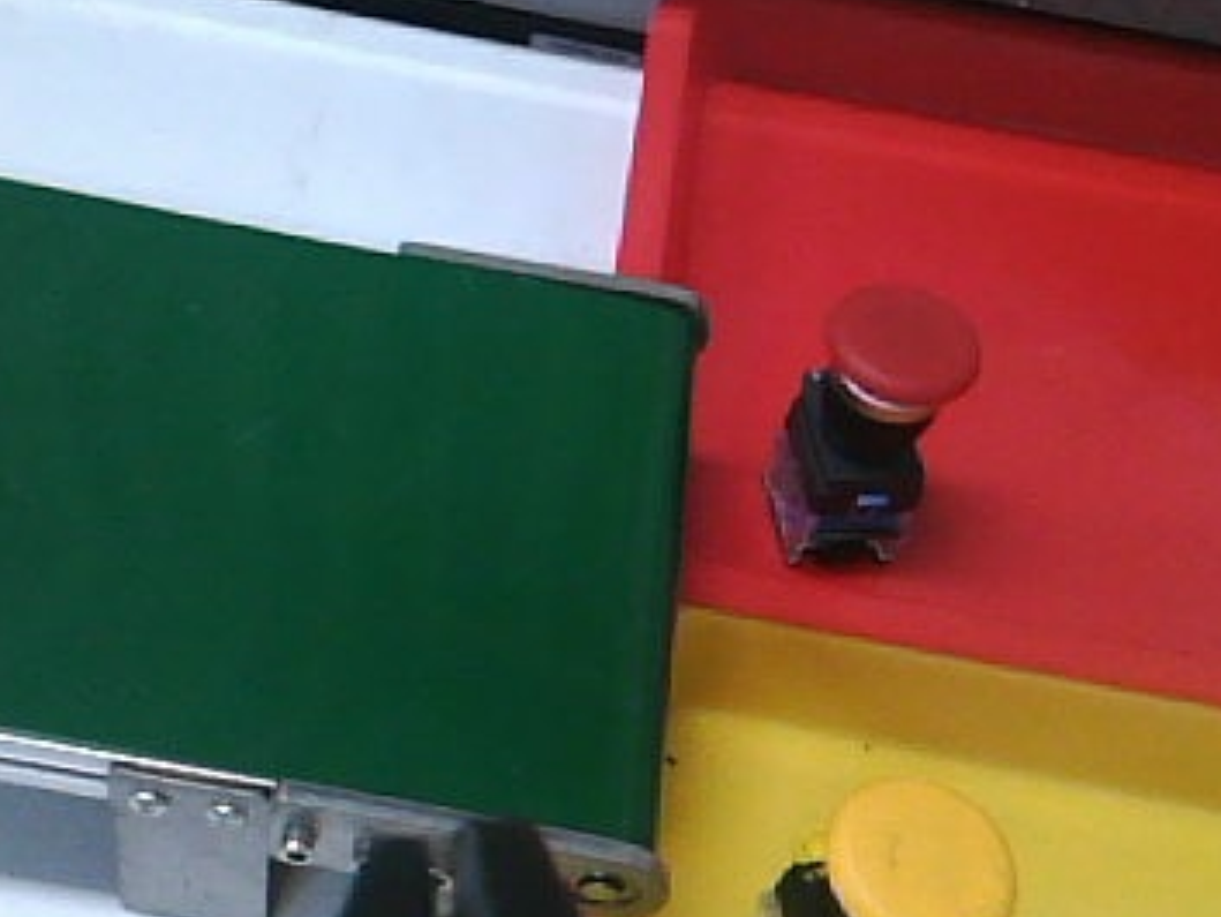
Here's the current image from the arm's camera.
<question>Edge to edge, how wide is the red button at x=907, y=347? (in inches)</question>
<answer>About 1.4 inches.</answer>
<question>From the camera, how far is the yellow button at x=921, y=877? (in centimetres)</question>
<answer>It's about 33.3 centimetres away.</answer>
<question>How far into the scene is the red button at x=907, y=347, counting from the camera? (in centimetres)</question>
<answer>41.0 centimetres, roughly.</answer>
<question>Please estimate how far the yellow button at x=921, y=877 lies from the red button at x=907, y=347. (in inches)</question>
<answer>Roughly 5.3 inches in a straight line.</answer>
